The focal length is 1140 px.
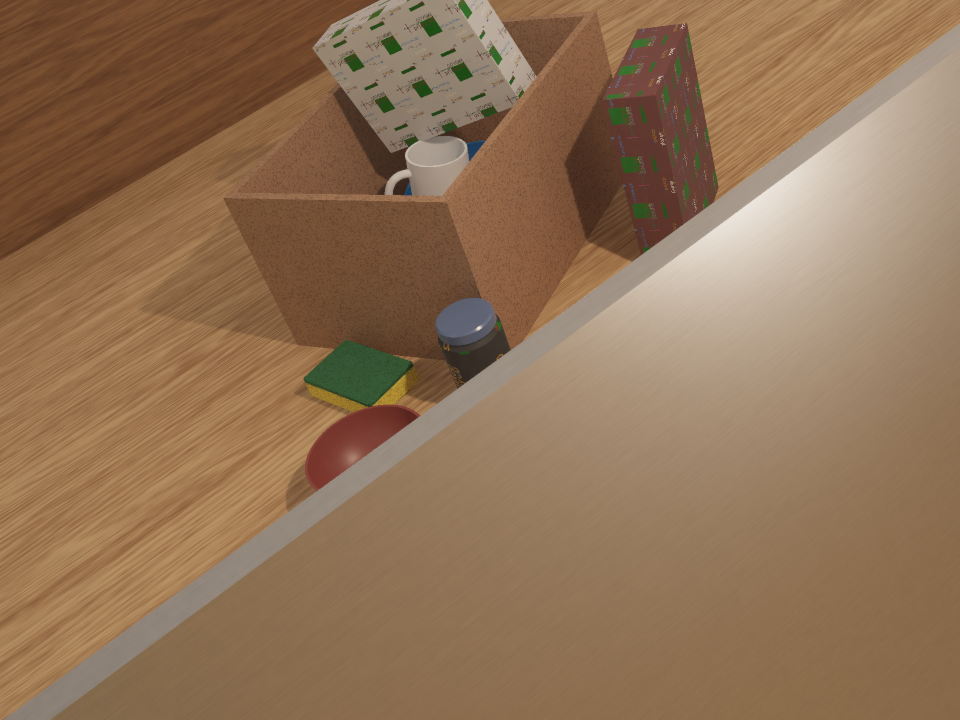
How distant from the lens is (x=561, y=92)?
1.32 m

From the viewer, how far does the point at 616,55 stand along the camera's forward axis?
1.77 m

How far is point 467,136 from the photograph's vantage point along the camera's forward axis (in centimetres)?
158.9

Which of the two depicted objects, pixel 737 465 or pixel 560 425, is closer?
pixel 560 425

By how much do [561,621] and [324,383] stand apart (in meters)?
0.62

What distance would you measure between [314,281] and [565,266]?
0.30m

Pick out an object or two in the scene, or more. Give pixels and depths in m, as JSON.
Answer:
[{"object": "jar", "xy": [470, 338], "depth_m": 1.159}]

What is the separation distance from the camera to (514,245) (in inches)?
49.43

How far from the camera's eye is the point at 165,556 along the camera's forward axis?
119.0 centimetres

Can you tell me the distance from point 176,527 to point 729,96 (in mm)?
930

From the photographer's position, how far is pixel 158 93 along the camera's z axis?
6.258 ft

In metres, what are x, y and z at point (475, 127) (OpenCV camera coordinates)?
(-0.006, -0.320, 1.572)

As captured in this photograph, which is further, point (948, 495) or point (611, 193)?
point (611, 193)

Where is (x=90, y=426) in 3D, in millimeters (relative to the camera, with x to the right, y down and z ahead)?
(-483, 82, 1415)

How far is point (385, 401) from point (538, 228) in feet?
0.86

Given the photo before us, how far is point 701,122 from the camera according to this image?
4.381 feet

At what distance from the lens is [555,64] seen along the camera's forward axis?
130.0 cm

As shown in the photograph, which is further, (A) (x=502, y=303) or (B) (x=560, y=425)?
(A) (x=502, y=303)
